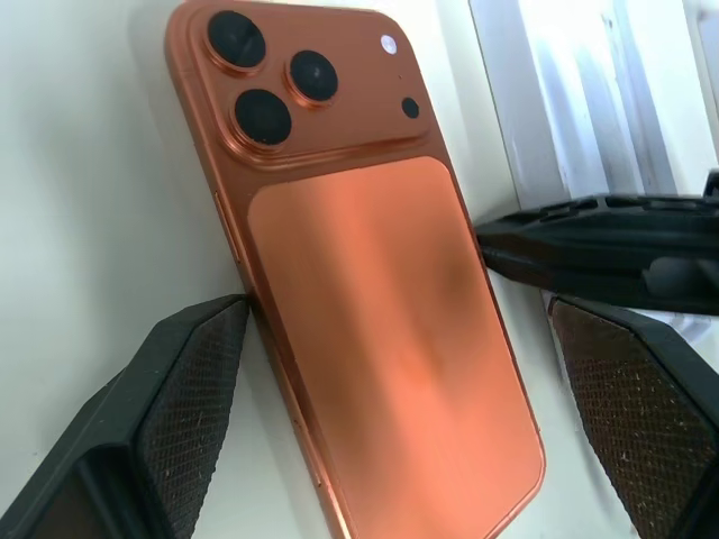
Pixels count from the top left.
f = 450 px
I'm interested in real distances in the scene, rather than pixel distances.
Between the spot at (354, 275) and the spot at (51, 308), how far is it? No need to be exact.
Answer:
About 0.06 m.
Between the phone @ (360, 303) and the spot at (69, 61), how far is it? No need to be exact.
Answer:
About 0.08 m.
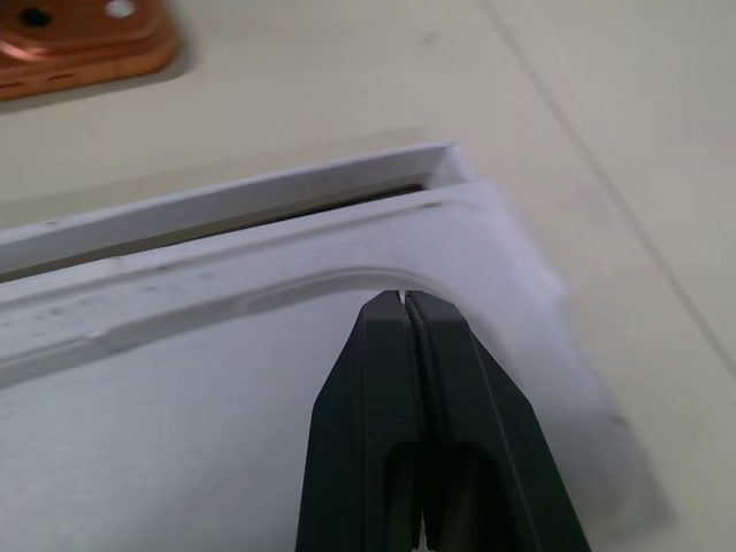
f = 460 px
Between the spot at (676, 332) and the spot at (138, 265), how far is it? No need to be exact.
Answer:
About 0.18 m.
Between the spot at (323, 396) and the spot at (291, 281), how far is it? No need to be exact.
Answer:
About 0.04 m.
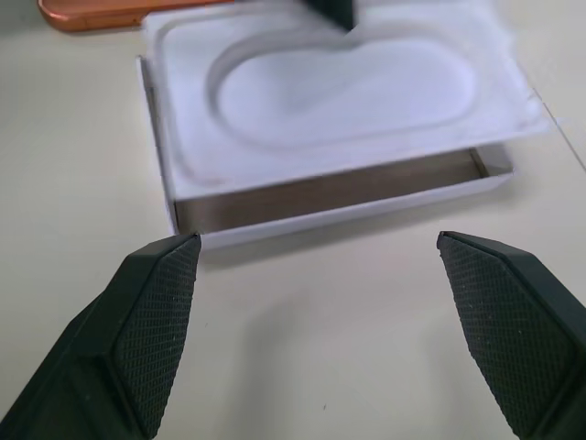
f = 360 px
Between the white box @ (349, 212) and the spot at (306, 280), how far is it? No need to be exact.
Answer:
About 0.04 m.
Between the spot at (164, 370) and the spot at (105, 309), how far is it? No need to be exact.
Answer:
About 0.02 m.
